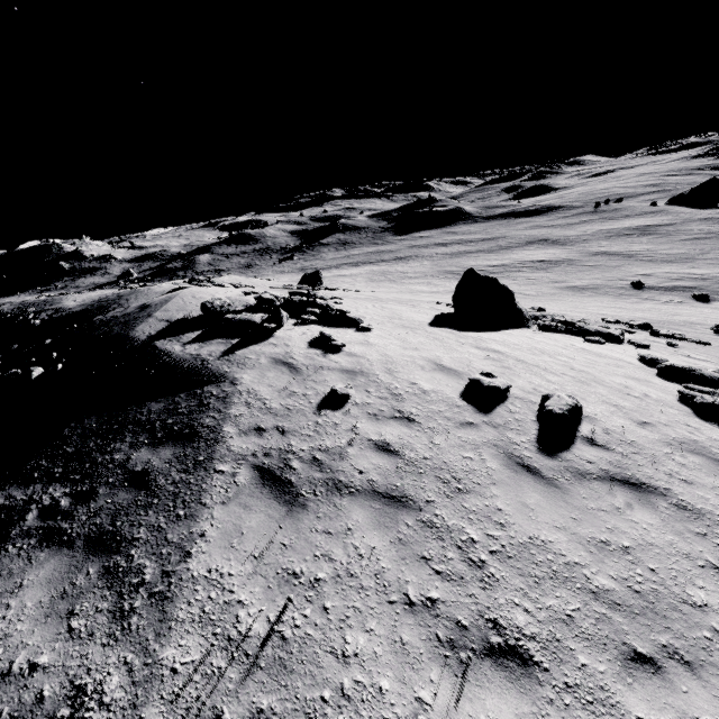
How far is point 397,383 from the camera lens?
871 cm

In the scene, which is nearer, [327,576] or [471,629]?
[471,629]

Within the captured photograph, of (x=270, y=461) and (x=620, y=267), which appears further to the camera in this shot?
(x=620, y=267)

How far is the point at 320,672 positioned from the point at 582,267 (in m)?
55.2

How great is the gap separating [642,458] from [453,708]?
5880 millimetres

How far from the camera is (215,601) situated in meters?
4.01

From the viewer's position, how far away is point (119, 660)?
3592 millimetres

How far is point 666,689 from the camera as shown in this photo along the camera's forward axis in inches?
138

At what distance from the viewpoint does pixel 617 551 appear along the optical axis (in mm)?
4859

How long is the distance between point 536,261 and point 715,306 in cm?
2959

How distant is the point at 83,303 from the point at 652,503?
123 feet

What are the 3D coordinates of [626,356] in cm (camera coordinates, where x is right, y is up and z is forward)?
(968, 10, 1305)

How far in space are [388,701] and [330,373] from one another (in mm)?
6335

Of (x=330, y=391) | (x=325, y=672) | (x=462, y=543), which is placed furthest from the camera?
(x=330, y=391)

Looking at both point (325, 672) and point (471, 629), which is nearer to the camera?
point (325, 672)

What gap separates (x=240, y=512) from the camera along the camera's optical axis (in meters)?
5.07

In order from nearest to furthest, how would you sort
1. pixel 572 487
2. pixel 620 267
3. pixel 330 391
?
pixel 572 487 → pixel 330 391 → pixel 620 267

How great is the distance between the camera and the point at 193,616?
12.7 ft

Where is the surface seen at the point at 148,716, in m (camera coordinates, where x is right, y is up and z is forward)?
(-1.85, -3.13, 3.15)

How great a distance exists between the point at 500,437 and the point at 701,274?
4644 cm

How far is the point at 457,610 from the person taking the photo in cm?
406

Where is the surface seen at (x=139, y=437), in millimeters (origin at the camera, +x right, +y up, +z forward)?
(-4308, -1531, 7051)

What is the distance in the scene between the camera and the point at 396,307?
61.1ft
